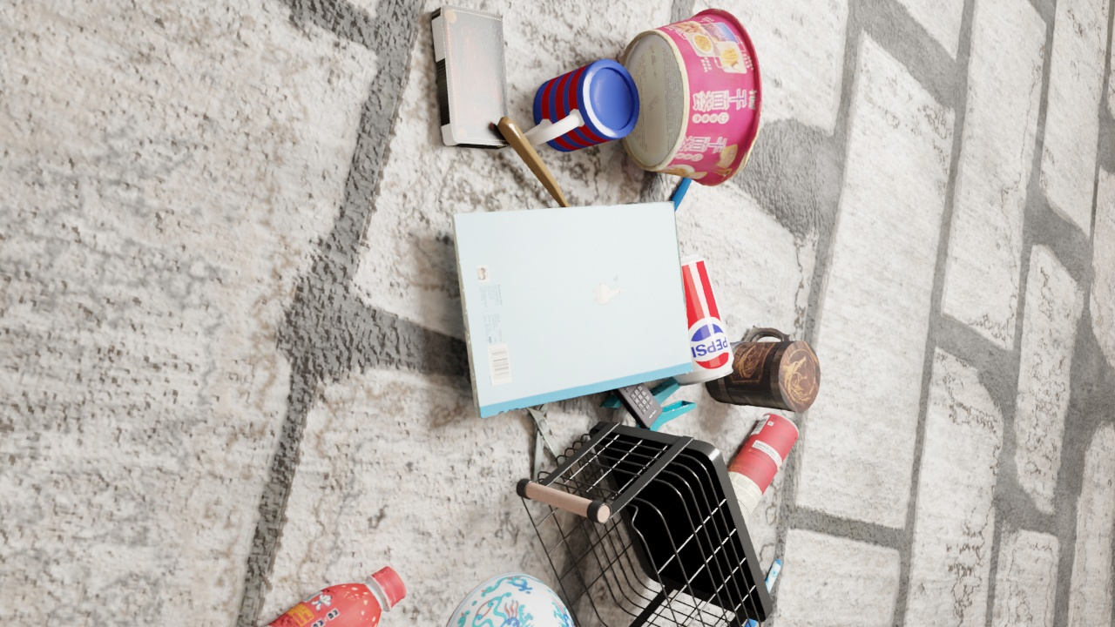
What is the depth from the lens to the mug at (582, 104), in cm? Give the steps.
Opposite edges: (532, 104), (639, 104)
Actual size parallel to the image plane ≈ 10.4 cm
Size in pixels = 639 - 532 = 107 px
Focal length ≈ 800 px
Depth = focal length * actual size / size in pixels = 800 * 10.4 / 107 = 77.8 cm
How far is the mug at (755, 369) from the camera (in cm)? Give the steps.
Opposite edges: (705, 383), (819, 383)
Actual size parallel to the image plane ≈ 13.4 cm
Size in pixels = 819 - 705 = 114 px
Depth = focal length * actual size / size in pixels = 800 * 13.4 / 114 = 94.0 cm
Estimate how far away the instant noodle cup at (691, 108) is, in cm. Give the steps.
Opposite edges: (707, 8), (707, 186)
Actual size parallel to the image plane ≈ 18.1 cm
Size in pixels = 186 - 8 = 178 px
Depth = focal length * actual size / size in pixels = 800 * 18.1 / 178 = 81.3 cm
